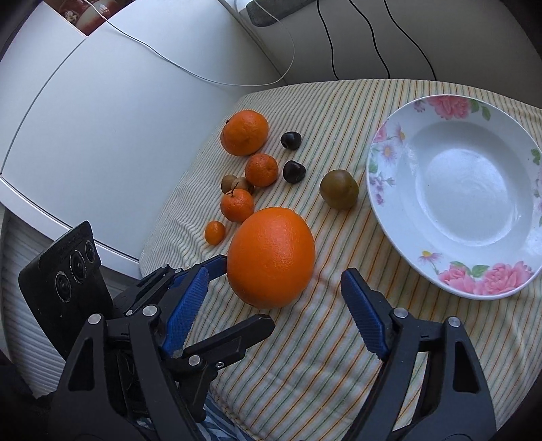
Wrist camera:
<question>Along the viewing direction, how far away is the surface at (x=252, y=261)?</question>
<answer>Somewhere near 12.5 cm.</answer>
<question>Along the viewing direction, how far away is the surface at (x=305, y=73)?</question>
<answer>Somewhere near 44.4 cm.</answer>
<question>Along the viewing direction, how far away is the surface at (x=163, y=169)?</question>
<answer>Somewhere near 38.2 cm.</answer>
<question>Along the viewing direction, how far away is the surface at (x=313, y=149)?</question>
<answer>Somewhere near 22.8 cm.</answer>
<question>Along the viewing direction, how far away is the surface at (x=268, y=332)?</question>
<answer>Somewhere near 10.4 cm.</answer>
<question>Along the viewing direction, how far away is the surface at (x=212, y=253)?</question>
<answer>Somewhere near 23.3 cm.</answer>
